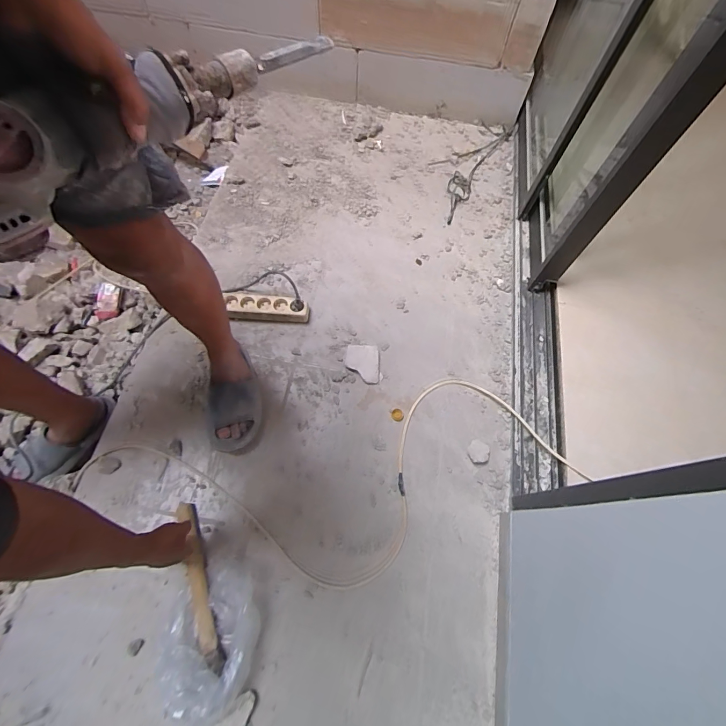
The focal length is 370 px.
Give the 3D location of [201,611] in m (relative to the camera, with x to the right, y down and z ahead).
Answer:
(-0.319, 0.491, 0.730)

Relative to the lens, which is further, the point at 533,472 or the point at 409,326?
the point at 409,326

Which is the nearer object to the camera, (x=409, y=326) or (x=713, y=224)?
(x=409, y=326)

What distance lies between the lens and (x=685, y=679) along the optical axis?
2.951ft

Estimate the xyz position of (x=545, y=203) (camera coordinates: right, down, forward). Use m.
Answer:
(0.554, -0.482, 1.123)

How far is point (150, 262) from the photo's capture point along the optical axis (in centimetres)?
51.4

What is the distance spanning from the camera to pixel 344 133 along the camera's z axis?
134.4cm

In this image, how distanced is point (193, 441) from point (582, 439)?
92.4 cm

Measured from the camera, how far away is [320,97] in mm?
1415

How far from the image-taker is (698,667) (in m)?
0.917

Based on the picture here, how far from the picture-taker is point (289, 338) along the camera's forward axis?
100.3 cm

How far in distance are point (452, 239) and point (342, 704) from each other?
1.160 m

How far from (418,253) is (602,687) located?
1.203 m

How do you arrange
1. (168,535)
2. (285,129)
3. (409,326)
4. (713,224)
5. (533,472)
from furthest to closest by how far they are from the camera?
(285,129) → (713,224) → (409,326) → (533,472) → (168,535)

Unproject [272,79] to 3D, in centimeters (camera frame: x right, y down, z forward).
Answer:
(-34.4, -107.9, 140.9)

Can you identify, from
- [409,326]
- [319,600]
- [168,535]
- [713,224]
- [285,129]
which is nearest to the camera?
[168,535]

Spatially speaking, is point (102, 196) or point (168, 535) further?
point (168, 535)

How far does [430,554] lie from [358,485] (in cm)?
21.2

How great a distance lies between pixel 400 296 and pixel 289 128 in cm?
82.4

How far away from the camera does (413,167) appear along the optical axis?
1.291 m

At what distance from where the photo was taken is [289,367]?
0.972 metres

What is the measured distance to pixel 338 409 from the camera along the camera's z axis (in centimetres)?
92.4

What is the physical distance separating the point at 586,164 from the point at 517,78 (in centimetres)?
37.5
